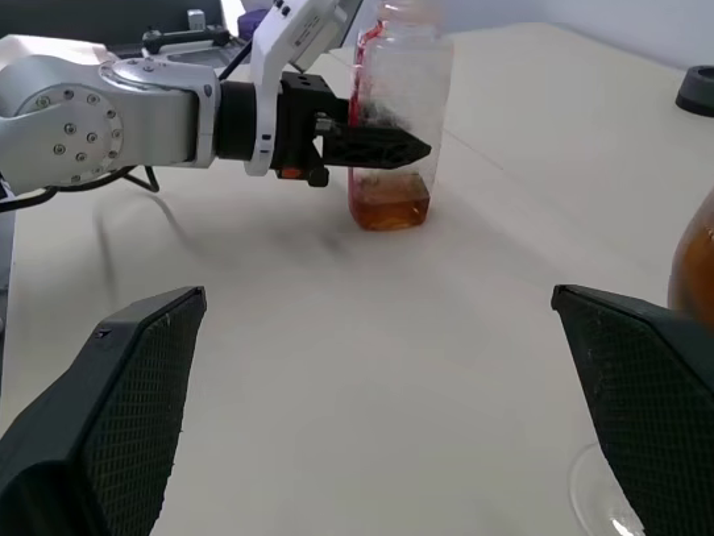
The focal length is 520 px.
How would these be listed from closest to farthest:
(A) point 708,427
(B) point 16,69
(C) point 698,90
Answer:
(A) point 708,427 → (B) point 16,69 → (C) point 698,90

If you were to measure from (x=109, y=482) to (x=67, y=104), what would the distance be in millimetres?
273

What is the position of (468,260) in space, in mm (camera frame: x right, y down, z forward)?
(79, -6, 375)

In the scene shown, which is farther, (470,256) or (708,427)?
(470,256)

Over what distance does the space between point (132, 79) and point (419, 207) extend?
0.222m

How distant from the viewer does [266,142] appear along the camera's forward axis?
13.32 inches

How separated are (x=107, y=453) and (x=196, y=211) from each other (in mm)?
372

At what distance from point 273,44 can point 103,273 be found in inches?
7.65

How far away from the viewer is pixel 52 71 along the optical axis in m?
0.267

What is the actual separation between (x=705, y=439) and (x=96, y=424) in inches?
2.90

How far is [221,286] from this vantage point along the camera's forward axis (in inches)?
13.59

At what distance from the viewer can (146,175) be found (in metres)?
0.456

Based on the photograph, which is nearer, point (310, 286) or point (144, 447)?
point (144, 447)

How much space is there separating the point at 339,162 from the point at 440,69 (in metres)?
0.093

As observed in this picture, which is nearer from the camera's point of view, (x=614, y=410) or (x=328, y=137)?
(x=614, y=410)

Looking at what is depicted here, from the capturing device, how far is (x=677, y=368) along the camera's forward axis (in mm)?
71

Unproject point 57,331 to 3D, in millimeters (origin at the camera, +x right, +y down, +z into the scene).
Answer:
(-187, 39, 312)

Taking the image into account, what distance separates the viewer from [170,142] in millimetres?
323

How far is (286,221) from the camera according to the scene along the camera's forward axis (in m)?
0.404

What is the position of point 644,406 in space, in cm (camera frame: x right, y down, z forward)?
(4.2, 2.0, 7.8)

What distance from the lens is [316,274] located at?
35.7 centimetres

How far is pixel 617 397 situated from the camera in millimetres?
85

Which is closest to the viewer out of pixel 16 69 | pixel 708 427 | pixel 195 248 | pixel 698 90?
pixel 708 427
